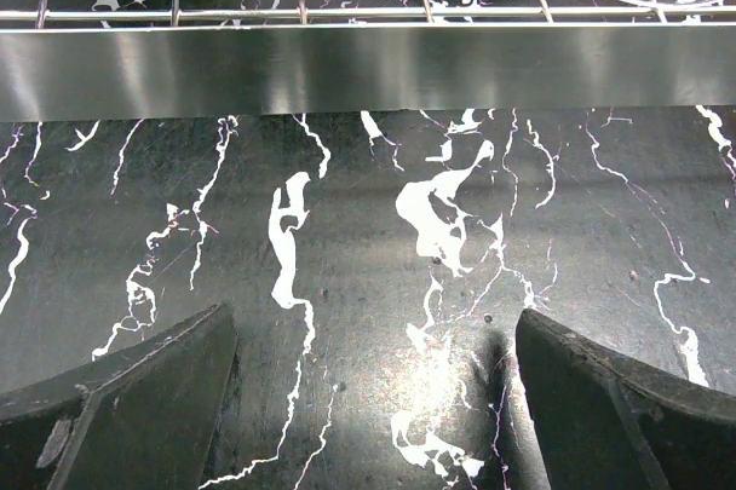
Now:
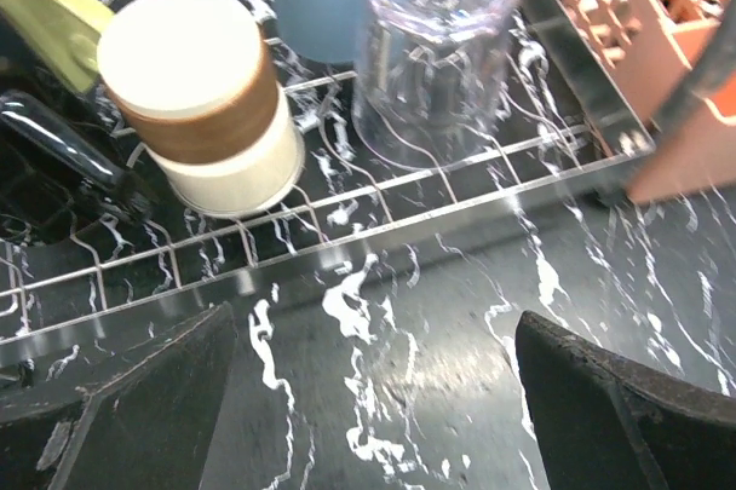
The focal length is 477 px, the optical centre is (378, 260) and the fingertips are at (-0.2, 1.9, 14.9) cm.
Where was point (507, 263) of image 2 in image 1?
[699, 213]
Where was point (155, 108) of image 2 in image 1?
out of view
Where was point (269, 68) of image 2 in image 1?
out of view
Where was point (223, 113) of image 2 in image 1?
out of view
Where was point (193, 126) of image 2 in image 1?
out of view
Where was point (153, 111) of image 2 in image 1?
out of view
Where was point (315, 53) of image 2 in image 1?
out of view
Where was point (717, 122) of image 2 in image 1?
out of view
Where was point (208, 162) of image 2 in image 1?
out of view
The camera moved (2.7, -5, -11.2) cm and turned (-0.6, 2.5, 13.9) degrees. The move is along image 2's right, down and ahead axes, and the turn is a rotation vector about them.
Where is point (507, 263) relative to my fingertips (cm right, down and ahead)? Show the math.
Match in image 1: (699, 213)
Lens distortion: small
With the camera's turn undone = (699, 213) rotated by (0.6, -2.5, -13.9) degrees = (650, 138)
Shift in x = 650 − 507 = 143 px
Pixels from centre = 650 − 378 = 272 px
Depth = (focal length × move right − pixels from centre × move ahead) ÷ shift = (477 × 2.7 − 272 × (-11.2)) ÷ 143 = (1287.9 − (-3046.4)) ÷ 143 = 4334.3 ÷ 143 = 30.3 cm
Right of the camera = (x − centre x) × depth ÷ focal length = (507 − 378) × 30.3 ÷ 477 = 8.2 cm
Down from the camera = (y − centre y) × depth ÷ focal length = (263 − 260) × 30.3 ÷ 477 = 0.2 cm
From the fingertips = (right, down, depth) − fingertips = (8.2, 0.2, 30.3) − (-0.2, 1.9, 14.9) = (8.4, -1.7, 15.4) cm
Between the fingers? no
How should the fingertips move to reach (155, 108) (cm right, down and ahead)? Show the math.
Match in image 1: out of view, so can't triangulate
Depth ≈ 18.2 cm
Right of the camera = (x − centre x) × depth ÷ focal length = (155 − 378) × 18.2 ÷ 477 = -8.5 cm
Down from the camera = (y − centre y) × depth ÷ focal length = (108 − 260) × 18.2 ÷ 477 = -5.8 cm
From the fingertips = (right, down, depth) − fingertips = (-8.5, -5.8, 18.2) − (-0.2, 1.9, 14.9) = (-8.3, -7.7, 3.3) cm
Between the fingers? no
